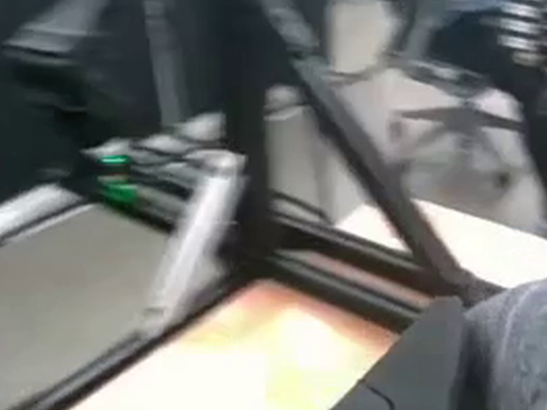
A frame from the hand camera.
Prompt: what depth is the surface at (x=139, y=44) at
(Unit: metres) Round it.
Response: Around 2.85m.

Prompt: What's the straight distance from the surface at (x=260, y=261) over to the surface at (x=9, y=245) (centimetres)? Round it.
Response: Around 204cm.

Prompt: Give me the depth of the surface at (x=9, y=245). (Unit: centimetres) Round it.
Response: Around 244cm.

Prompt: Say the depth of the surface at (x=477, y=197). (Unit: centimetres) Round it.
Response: Around 226cm.

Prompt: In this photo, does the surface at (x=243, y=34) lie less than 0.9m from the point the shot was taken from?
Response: Yes.

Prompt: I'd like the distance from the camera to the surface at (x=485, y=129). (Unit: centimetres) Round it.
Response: Around 257cm.

